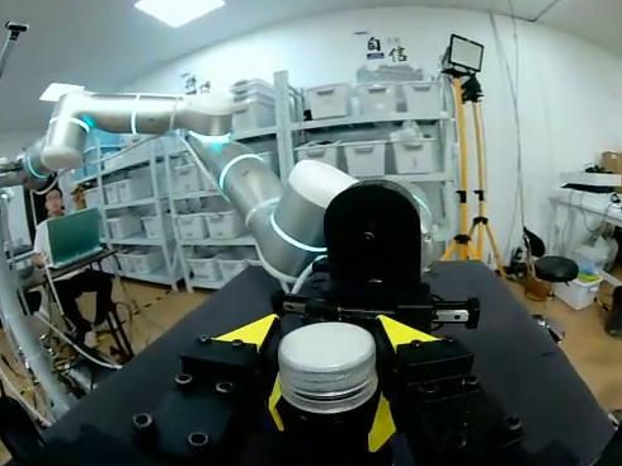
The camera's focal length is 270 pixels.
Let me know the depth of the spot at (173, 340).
Roughly 42.8 cm.
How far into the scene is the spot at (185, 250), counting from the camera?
Roughly 227.7 cm.
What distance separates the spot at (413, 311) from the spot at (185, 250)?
Just about 245.0 cm.
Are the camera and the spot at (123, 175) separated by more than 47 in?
yep
